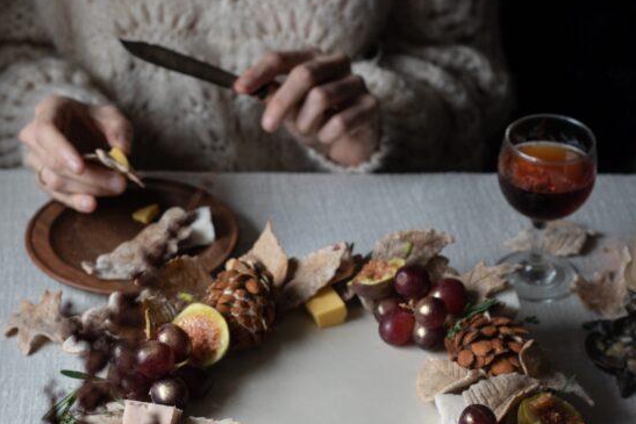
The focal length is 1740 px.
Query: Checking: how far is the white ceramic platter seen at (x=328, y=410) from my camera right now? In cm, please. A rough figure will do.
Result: About 116 cm from the camera.
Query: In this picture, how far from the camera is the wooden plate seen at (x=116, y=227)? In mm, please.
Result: Its depth is about 1351 mm.
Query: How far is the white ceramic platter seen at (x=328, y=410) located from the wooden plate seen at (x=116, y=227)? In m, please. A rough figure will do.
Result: Roughly 0.28 m in a straight line.
